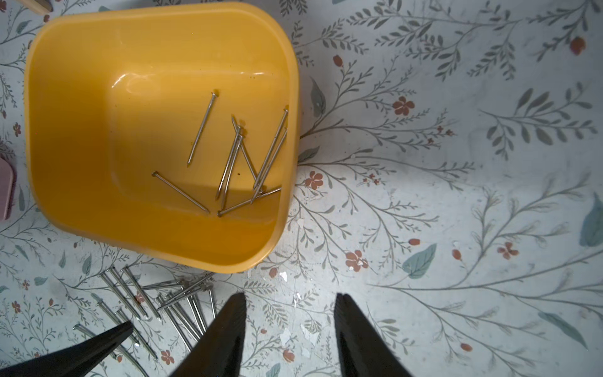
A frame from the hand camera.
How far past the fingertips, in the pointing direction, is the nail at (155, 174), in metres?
approx. 0.15 m

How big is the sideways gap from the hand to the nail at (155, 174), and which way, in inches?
left by 6 in

